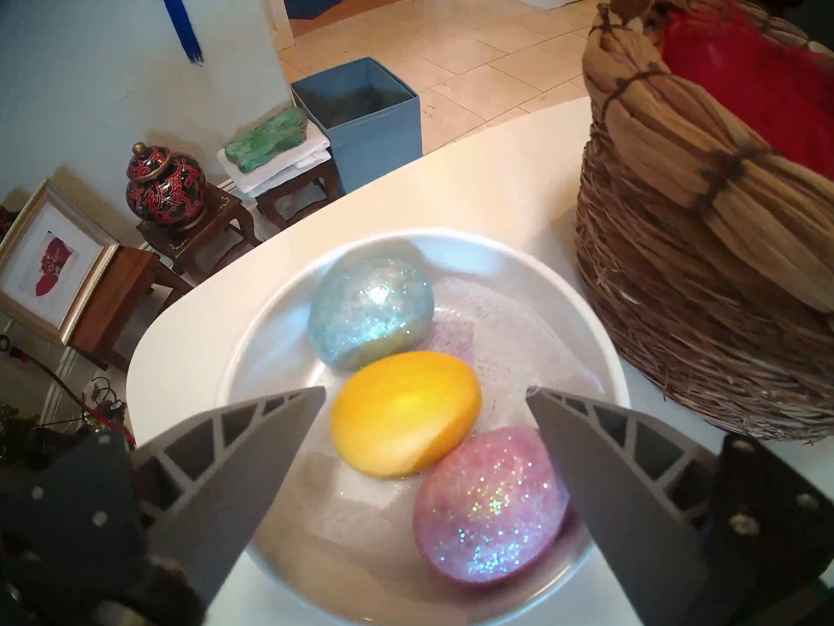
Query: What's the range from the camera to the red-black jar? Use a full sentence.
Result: From the viewpoint of this photo, the red-black jar is 80.6 cm away.
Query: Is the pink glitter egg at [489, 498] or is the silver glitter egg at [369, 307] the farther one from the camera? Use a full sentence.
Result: Looking at the pink glitter egg at [489, 498] and the silver glitter egg at [369, 307], the one further back is the silver glitter egg.
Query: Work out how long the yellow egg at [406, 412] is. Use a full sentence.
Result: At full length, the yellow egg at [406, 412] measures close to 5.1 cm.
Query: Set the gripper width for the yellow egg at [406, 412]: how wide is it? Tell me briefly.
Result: The yellow egg at [406, 412] is roughly 3.7 cm across.
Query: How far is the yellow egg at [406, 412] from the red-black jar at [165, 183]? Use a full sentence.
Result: The distance from the yellow egg at [406, 412] to the red-black jar is 99.4 cm.
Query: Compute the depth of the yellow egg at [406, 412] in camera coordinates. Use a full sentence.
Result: From the lens, the yellow egg at [406, 412] is about 10.9 cm away.
